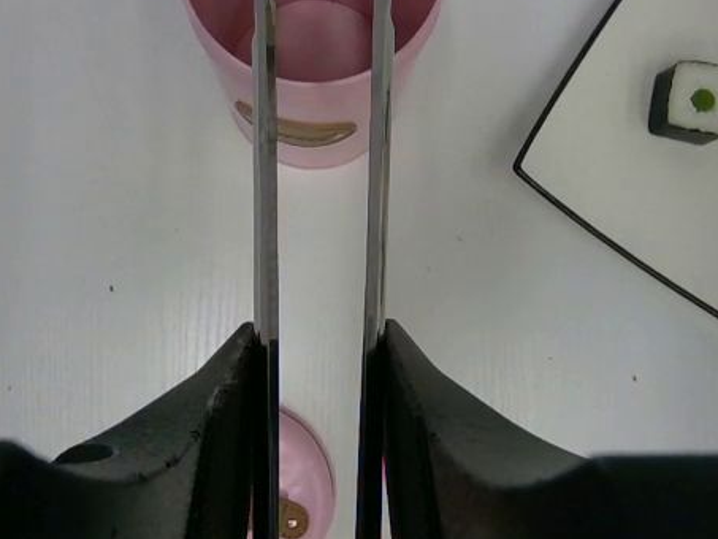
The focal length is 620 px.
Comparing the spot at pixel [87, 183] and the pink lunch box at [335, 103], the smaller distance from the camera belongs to the pink lunch box at [335, 103].
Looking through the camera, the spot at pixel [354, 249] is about 37.6 centimetres away.
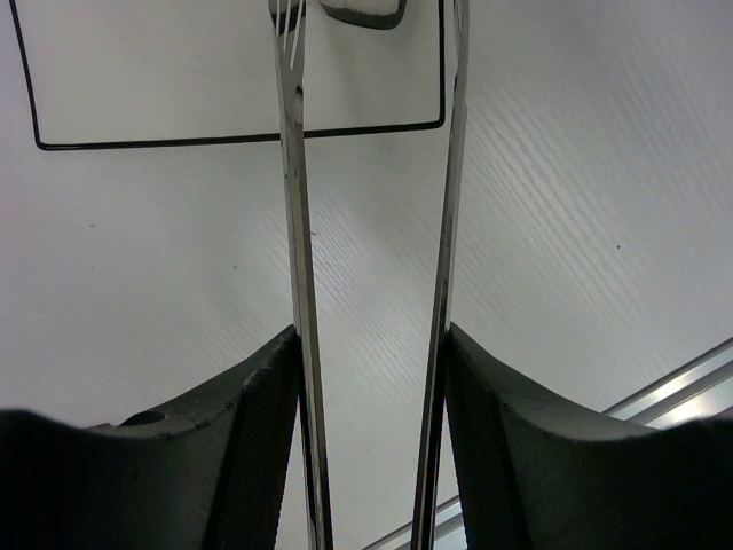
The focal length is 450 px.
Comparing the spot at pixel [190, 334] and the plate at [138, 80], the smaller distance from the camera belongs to the plate at [138, 80].
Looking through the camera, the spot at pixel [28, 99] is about 25.1 centimetres away.
